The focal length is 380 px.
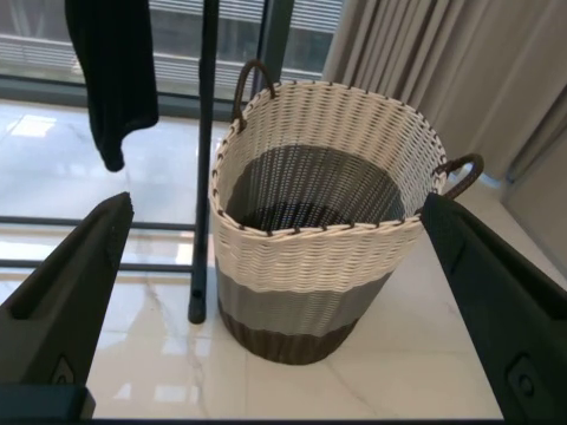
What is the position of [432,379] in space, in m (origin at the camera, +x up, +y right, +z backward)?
(-0.371, 0.328, -0.874)

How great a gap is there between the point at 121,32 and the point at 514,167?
4.886ft

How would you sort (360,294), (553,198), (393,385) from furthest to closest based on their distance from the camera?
(553,198)
(393,385)
(360,294)

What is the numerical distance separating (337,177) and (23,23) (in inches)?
49.73

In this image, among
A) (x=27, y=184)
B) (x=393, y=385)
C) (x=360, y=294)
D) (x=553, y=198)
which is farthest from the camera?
(x=553, y=198)

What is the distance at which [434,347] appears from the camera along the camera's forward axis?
3.072 ft

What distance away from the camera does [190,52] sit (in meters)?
1.402

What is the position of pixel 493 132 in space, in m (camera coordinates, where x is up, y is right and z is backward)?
(0.291, 0.760, -1.463)

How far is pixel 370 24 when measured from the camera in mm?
1141

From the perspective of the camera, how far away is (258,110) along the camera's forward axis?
2.241 ft

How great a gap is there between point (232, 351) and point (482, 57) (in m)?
1.185

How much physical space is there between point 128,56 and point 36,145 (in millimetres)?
779

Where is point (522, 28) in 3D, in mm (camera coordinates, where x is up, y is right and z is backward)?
(565, 731, -1236)

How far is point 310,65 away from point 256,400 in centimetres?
113.5

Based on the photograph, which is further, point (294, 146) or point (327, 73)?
point (327, 73)

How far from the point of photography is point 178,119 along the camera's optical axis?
1.465 meters

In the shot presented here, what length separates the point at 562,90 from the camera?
1331mm

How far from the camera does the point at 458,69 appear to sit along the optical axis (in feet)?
4.107

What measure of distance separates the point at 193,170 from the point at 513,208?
1.134 m

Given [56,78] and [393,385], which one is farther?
[56,78]

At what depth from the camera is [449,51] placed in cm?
121.0

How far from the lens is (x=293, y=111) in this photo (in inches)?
31.71

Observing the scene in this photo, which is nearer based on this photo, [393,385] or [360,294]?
[360,294]
